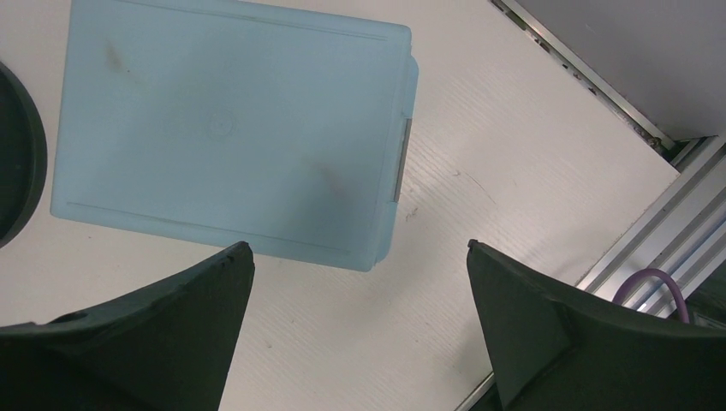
Prompt: Tell me the sideways distance I'd have to cover to line up with the blue container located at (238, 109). Use m.
Response: Estimate: 0.098 m left.

Prompt: How far forward of the tool tip is the blue container, along the tool axis in m?
Response: About 0.167 m.

